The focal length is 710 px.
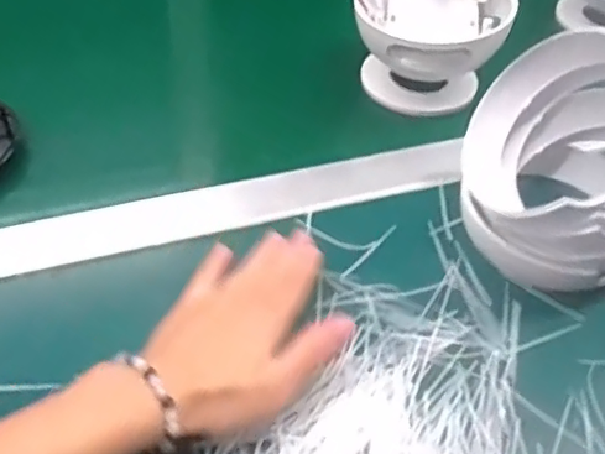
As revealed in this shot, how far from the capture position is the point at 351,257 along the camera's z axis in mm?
446

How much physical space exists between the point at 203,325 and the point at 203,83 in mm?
651

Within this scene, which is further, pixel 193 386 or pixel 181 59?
pixel 181 59

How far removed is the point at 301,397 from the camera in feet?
1.23

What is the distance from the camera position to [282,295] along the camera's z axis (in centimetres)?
39.6

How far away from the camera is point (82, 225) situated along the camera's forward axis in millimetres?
455

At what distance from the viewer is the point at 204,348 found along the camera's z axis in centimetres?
35.5

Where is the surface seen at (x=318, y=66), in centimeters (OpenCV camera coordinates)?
(2.2, -22.1, 97.0)

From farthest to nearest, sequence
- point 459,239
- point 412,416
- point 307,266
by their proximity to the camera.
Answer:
point 459,239 → point 307,266 → point 412,416

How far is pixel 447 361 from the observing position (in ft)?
1.31

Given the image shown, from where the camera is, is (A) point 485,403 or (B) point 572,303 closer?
(A) point 485,403

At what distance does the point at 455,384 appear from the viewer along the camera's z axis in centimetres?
39.1

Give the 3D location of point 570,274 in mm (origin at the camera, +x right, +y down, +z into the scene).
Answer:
(159, 28, 425)

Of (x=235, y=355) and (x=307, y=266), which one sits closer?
(x=235, y=355)

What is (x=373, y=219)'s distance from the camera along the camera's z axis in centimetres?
47.1

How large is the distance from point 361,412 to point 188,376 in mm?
95

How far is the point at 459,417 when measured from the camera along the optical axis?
37.7cm

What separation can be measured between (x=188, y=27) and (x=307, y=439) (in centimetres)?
67.8

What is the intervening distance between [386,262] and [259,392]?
13.8 cm

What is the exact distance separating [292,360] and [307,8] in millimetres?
667

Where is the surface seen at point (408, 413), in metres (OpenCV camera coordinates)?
(0.055, 0.097, 0.374)

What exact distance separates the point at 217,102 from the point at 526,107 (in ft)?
1.98

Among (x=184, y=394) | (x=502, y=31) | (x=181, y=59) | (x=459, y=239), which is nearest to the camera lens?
(x=184, y=394)
